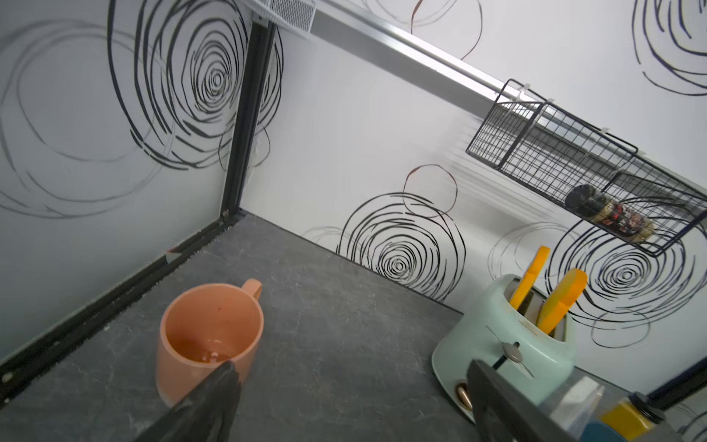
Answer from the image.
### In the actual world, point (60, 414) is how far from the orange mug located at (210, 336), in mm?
Approximately 119 mm.

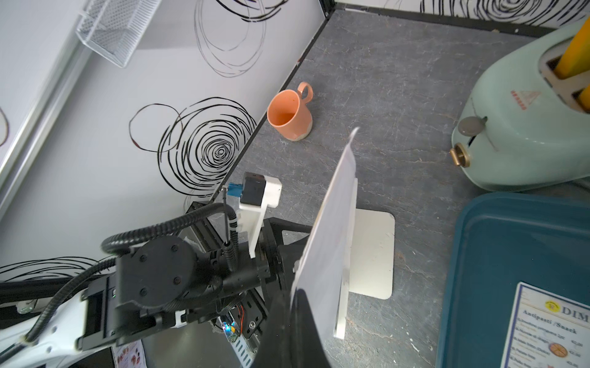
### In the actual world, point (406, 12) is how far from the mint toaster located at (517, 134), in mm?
Approximately 443 mm.

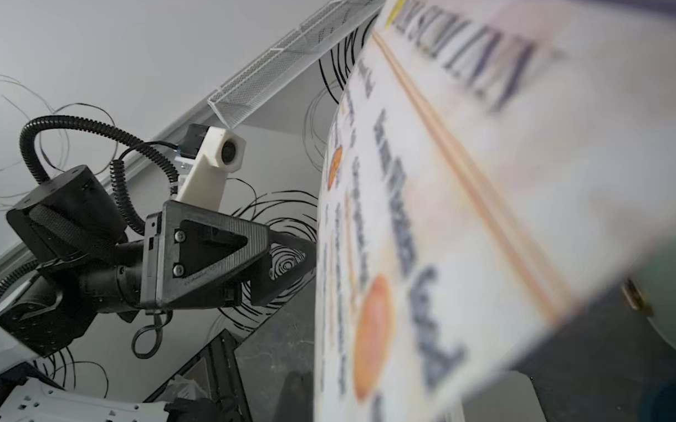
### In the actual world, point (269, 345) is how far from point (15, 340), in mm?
Approximately 432 mm.

